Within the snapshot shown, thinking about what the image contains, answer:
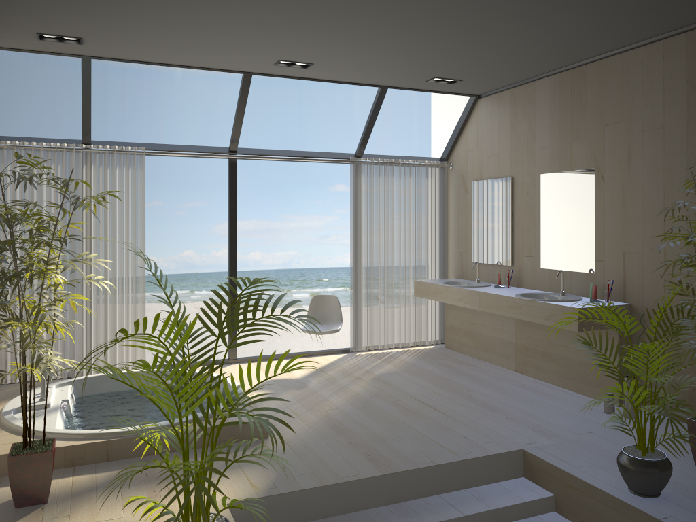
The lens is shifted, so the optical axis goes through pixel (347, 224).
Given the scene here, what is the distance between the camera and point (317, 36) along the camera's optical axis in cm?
437

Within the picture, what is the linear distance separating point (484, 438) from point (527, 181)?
2.66 metres

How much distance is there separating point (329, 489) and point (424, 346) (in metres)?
3.77

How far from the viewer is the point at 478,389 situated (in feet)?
16.6

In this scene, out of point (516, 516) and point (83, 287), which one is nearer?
point (516, 516)

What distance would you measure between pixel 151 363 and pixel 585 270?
13027 mm

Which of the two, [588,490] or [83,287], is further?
[83,287]

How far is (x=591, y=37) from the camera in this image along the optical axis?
174 inches

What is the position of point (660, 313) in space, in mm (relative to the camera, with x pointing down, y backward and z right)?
(474, -3210, 1666)

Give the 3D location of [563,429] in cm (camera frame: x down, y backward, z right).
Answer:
(138, -407, 145)

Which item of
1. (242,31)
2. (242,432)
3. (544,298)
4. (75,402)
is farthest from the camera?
(544,298)

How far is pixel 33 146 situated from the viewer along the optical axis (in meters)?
5.19

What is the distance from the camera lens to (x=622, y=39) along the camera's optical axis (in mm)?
4447

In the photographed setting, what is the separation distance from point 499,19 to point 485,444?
2.77m

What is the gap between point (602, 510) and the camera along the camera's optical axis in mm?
3136

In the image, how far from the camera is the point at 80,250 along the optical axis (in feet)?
17.5

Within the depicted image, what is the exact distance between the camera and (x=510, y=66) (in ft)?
17.2

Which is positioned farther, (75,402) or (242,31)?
(75,402)

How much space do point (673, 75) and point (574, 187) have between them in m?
1.20

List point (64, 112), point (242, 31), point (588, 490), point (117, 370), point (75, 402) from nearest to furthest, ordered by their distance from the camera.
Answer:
point (117, 370)
point (588, 490)
point (242, 31)
point (75, 402)
point (64, 112)

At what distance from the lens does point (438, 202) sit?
22.4ft

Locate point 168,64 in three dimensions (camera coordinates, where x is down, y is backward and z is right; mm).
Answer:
(-1369, -5125, -1526)

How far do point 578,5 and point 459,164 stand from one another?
306 centimetres
